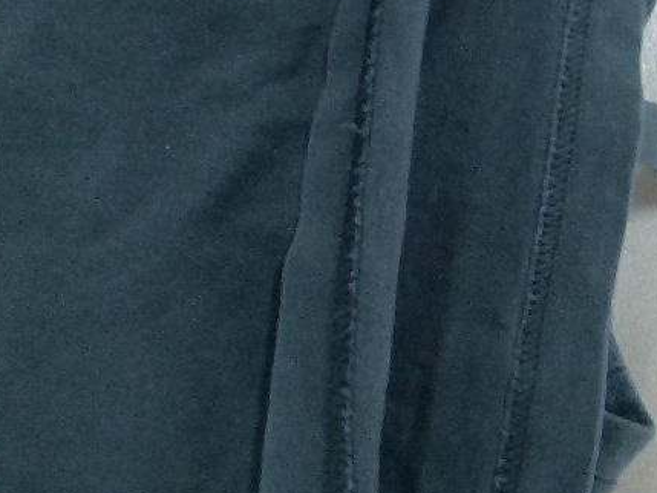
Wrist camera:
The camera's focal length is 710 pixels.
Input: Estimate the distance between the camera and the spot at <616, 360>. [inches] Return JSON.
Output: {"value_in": 6.7}
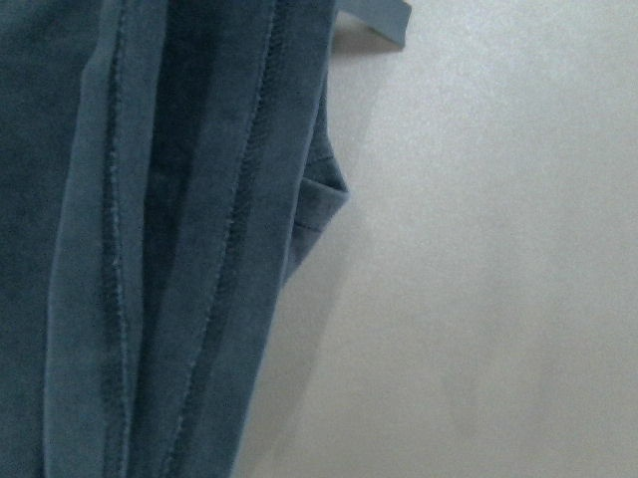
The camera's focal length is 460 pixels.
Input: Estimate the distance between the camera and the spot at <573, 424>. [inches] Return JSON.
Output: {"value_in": 6.8}
